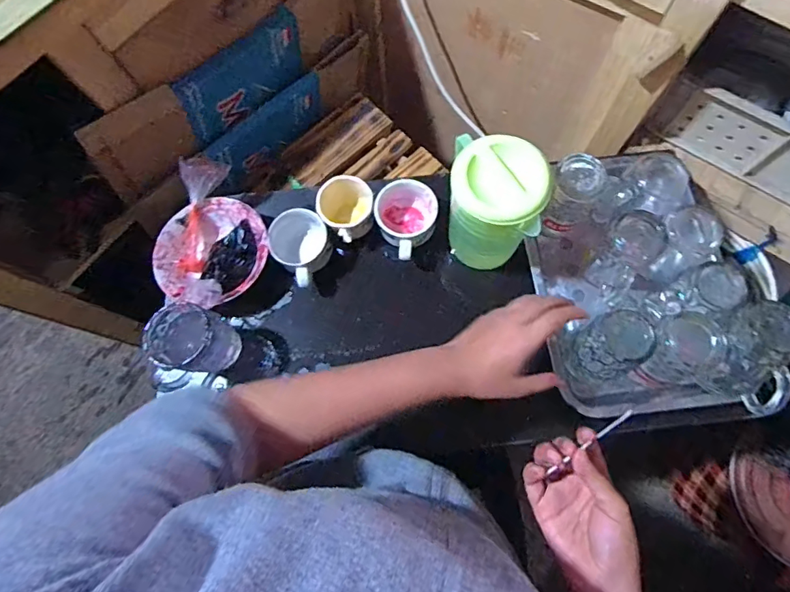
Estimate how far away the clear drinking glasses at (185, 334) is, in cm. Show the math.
Opposite edges: (141, 338), (241, 338)
Physical span: about 12.6 cm
Apparent span = 241 - 141 = 100 px
Focal length: about 480 px
Distance = focal length * physical span / apparent span = 480 * 12.6 / 100 = 60.5 cm
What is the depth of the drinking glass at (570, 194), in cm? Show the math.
Opposite edges: (585, 153), (563, 235)
Physical span: about 11.9 cm
Apparent span = sqrt((585 - 563)^2 + (235 - 153)^2) = 85 px
Distance = focal length * physical span / apparent span = 480 * 11.9 / 85 = 67.2 cm
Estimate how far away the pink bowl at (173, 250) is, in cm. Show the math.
Opposite edges: (152, 252), (269, 252)
Physical span: about 16.7 cm
Apparent span = 269 - 152 = 117 px
Distance = focal length * physical span / apparent span = 480 * 16.7 / 117 = 68.5 cm
